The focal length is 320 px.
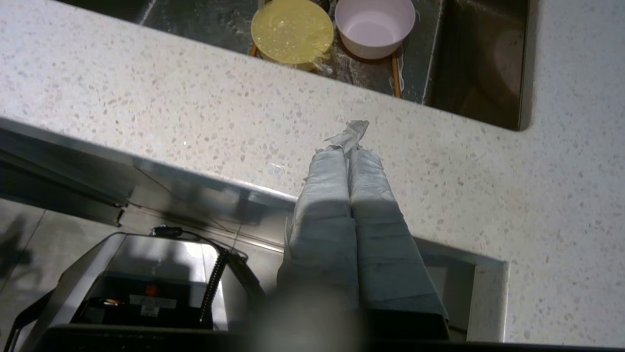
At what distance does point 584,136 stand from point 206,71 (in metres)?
0.295

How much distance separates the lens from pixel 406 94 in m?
0.486

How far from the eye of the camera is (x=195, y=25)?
0.499 meters

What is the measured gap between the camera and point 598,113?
248 mm

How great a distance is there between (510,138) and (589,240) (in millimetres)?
87

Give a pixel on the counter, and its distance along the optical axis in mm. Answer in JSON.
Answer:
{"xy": [171, 107], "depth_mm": 224}

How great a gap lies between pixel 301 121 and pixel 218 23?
0.369 m

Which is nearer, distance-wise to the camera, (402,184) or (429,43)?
(402,184)

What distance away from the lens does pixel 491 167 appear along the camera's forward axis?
230 mm

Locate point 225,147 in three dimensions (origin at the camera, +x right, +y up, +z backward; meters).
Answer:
(-0.062, 0.021, -0.220)

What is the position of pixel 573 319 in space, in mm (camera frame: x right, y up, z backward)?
(168, -91, -200)

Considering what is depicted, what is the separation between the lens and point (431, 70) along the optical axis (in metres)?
0.495

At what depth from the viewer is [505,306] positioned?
20.2 cm

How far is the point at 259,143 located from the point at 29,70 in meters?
0.173

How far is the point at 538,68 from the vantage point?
25.9 cm

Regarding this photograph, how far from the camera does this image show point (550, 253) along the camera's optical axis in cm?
21.3

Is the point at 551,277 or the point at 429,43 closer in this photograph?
the point at 551,277
